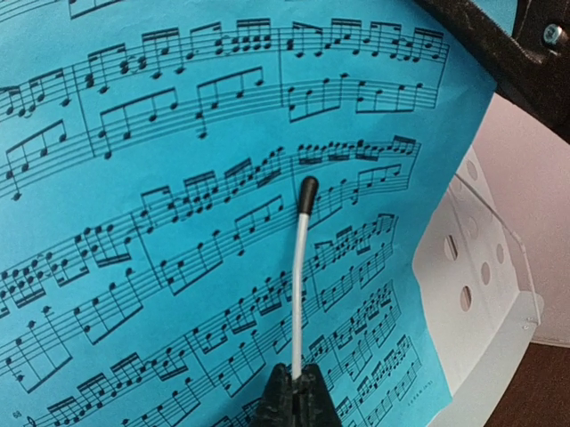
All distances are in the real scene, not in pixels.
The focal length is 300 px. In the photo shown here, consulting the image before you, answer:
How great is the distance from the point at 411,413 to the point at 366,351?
0.202ft

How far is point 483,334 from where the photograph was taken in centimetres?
20.1

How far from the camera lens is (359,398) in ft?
0.433

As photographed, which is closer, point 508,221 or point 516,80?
point 516,80

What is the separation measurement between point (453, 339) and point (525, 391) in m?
0.580

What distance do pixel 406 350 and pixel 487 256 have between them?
130mm

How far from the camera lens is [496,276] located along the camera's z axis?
0.224 meters

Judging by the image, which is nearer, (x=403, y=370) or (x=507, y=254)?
(x=403, y=370)

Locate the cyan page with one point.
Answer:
[179, 178]

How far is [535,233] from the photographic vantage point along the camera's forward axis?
55.0 centimetres

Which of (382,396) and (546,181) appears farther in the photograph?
(546,181)

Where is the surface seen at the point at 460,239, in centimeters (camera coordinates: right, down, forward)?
(12.8, 1.3, 20.5)

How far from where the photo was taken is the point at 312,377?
8.0 cm

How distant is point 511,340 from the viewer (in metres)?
0.195

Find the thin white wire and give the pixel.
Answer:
(298, 285)

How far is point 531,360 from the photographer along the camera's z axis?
0.528 meters

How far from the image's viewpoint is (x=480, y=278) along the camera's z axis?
0.210 metres

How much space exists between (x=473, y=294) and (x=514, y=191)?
21.02 inches

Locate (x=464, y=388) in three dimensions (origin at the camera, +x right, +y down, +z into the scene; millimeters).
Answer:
(129, 124, 176)
